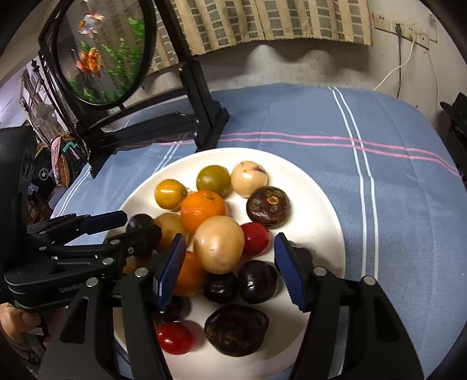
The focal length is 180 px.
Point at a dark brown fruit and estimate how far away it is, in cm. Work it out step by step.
Position in the image: (268, 206)
Endpoints: (249, 197), (289, 215)
Size in the image = sqrt((289 - 249)^2 + (215 - 197)^2) = 44 px
Real size: about 4.1 cm
Depth = focal length * real size / size in the image = 180 * 4.1 / 44 = 16.8 cm
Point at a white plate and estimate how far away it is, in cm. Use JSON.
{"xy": [313, 226], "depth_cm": 14.1}
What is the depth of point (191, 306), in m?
0.14
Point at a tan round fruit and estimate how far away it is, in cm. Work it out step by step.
Position in the image: (219, 239)
Endpoints: (193, 244), (243, 244)
Size in the image = 243 - 193 = 50 px
Real size: about 3.8 cm
Depth = focal length * real size / size in the image = 180 * 3.8 / 50 = 13.7 cm
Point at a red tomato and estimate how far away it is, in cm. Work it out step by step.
Position in the image: (256, 234)
Endpoints: (255, 222), (257, 255)
Size in the image = sqrt((257 - 255)^2 + (255 - 222)^2) = 33 px
Real size: about 2.8 cm
Depth = focal length * real size / size in the image = 180 * 2.8 / 33 = 15.3 cm
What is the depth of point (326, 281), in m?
0.06
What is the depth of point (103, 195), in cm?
29.3
